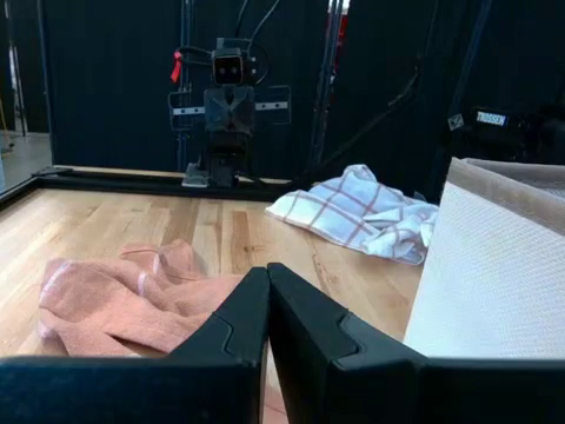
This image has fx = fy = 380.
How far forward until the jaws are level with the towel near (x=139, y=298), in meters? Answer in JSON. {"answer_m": 0.259}
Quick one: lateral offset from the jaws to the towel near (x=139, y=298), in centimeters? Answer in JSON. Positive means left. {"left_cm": 11.8}
